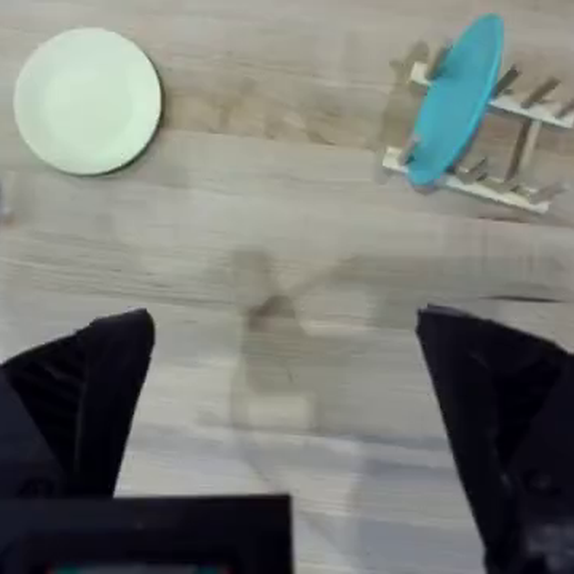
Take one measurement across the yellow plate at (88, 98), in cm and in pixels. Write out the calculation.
True size ≈ 11.6 cm
Edges: (13, 101), (161, 101)
Apparent size = 161 - 13 = 148 px
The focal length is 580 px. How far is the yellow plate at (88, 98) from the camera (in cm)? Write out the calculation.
Distance from the camera = focal length × true size / apparent size = 580 × 11.6 / 148 = 45.5 cm
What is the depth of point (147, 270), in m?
0.454
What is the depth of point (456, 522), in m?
0.441
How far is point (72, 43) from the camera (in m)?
0.455
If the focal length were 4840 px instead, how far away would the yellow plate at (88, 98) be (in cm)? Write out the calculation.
Distance from the camera = focal length × true size / apparent size = 4840 × 11.6 / 148 = 379.4 cm
